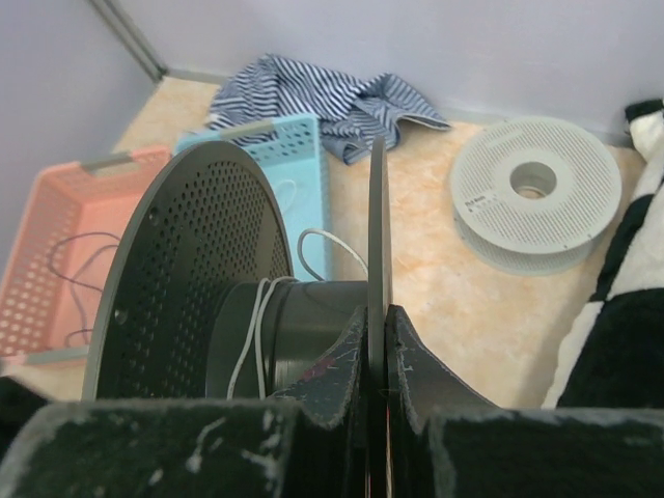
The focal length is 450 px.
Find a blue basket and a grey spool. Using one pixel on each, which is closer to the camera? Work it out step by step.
Blue basket: pixel (288, 156), depth: about 67.9 cm
Grey spool: pixel (535, 173), depth: about 55.7 cm
Depths: 55.7 < 67.9
Closer: grey spool
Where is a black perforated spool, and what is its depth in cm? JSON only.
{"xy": [202, 243], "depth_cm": 16.0}
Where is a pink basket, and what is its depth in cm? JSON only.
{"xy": [87, 194], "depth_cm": 69.8}
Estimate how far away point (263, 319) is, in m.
0.168
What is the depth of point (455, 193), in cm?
54.9
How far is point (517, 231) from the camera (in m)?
0.514
